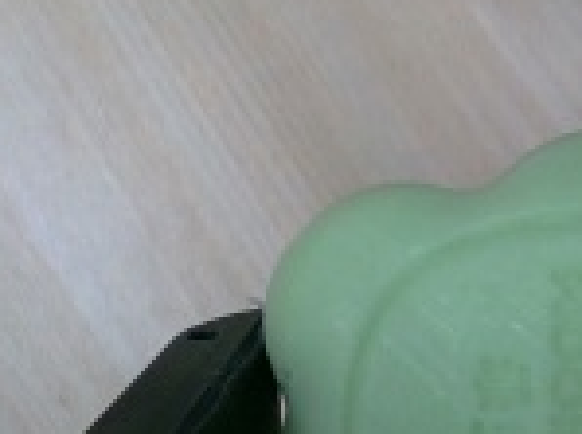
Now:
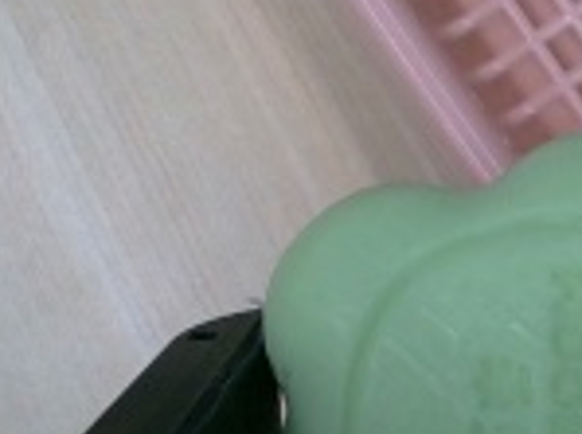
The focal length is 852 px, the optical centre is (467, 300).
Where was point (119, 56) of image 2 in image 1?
out of view
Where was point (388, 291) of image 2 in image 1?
moved
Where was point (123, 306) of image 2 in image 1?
out of view
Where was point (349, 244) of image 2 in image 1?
moved
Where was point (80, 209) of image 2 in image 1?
out of view
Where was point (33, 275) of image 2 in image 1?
out of view
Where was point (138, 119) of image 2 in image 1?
out of view
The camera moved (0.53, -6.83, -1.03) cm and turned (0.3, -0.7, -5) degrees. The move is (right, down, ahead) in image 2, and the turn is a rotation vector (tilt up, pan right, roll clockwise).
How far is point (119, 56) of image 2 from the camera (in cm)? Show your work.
Match in image 1: out of view, so can't triangulate
Estimated depth ≈ 17.3 cm
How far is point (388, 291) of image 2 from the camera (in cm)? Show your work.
Match in image 1: it moved, so can't triangulate
Estimated depth ≈ 7.5 cm
